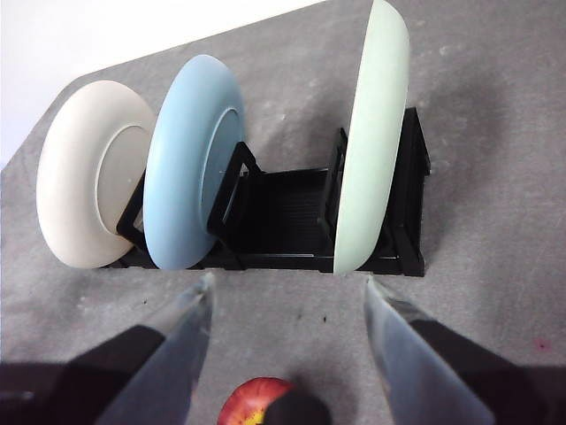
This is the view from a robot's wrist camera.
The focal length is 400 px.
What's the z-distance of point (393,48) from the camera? 221 mm
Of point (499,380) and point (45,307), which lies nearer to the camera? Point (499,380)
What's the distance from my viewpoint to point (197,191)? 313 mm
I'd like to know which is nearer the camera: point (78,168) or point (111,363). Point (111,363)
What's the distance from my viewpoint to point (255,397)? 266 mm
